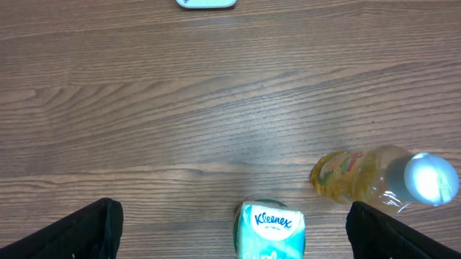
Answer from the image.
Does the TCP fall short of the bottle near (385, 176) after 100 mm along its heading?
1) No
2) Yes
=> 1
how far is the teal packet in front of gripper along the direction its pointing
1) 62 mm
2) 29 mm
3) 14 mm
=> 1
Tell me the up/down offset of the teal packet relative to the end effector's line of sight in the wrist image.
1) down by 79 mm
2) up by 79 mm
=> 1
